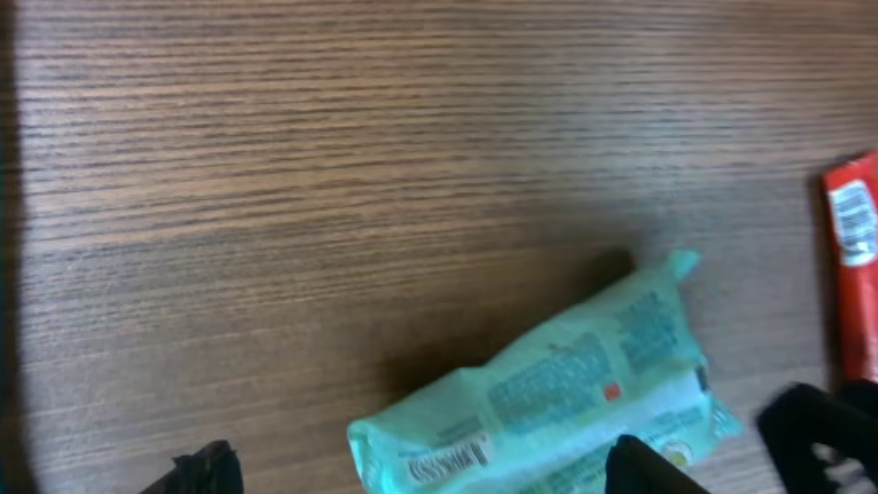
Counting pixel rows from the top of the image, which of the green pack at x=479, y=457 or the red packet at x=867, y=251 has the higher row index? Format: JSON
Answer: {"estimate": "the green pack"}
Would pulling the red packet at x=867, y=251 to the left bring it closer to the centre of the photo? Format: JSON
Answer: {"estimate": "yes"}
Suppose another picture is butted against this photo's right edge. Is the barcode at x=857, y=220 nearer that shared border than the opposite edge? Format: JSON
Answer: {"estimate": "yes"}
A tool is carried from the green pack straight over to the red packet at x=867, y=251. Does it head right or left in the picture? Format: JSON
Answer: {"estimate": "right"}
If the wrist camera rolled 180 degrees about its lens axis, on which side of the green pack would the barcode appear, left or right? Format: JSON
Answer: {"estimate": "left"}
